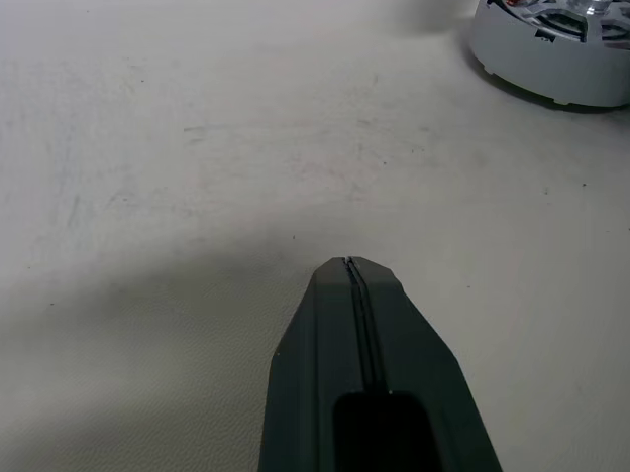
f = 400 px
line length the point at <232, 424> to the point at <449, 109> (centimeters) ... 15.3
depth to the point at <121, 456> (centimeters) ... 8.3
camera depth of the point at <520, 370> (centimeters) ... 10.1
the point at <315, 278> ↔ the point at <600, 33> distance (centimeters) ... 17.4
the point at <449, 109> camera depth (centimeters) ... 17.7
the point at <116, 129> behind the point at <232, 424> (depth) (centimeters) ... 6.4
